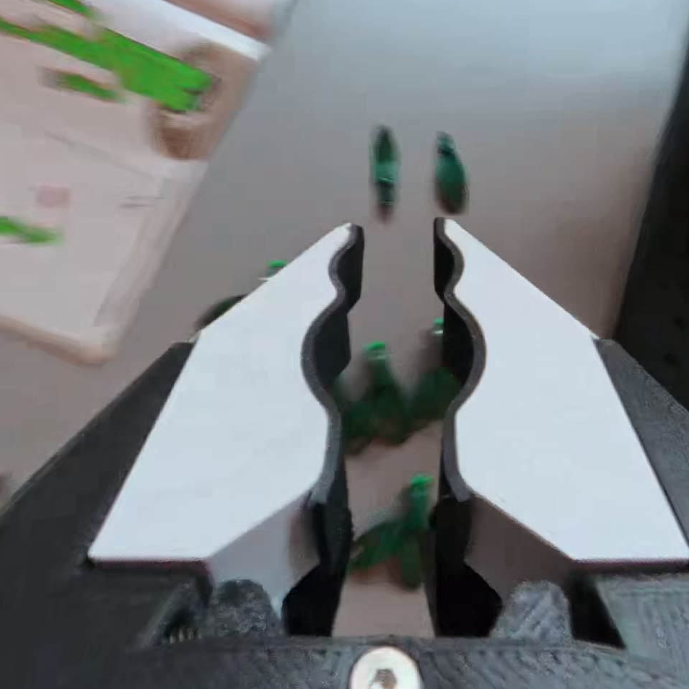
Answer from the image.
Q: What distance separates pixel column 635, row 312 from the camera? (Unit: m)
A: About 0.298 metres.
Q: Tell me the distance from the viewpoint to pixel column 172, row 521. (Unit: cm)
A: 7.3 centimetres from the camera.
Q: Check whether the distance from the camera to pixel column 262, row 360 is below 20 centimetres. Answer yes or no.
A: Yes
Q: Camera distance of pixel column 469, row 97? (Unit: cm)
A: It's about 32.0 centimetres away.
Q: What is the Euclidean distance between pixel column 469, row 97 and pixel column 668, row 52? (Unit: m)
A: They're about 0.135 metres apart.
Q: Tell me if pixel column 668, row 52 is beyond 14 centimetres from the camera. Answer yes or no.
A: Yes
